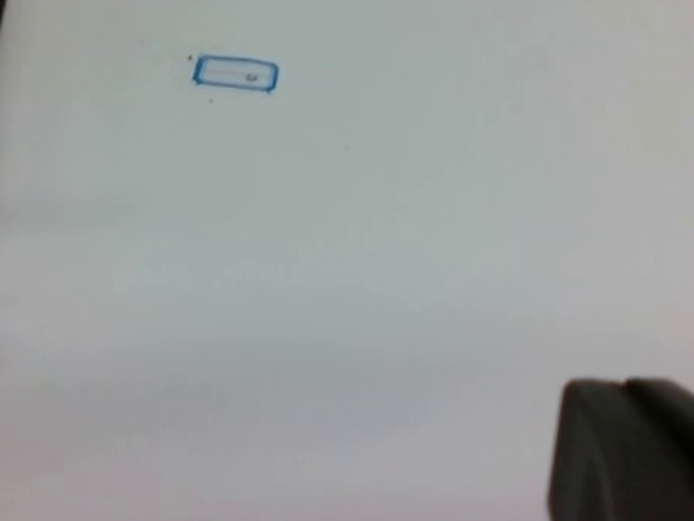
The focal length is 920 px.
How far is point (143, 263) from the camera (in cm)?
32.9
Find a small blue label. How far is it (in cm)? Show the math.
Location: (235, 74)
Edge pixels: (193, 67), (278, 77)
Apparent span = √((278 − 193)² + (77 − 67)²) = 86 px
Physical span ≈ 3.9 cm
Distance = focal length × physical span / apparent span = 920 × 3.9 / 86 = 41.7 cm
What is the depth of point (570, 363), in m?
0.311
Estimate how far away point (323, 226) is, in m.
0.350
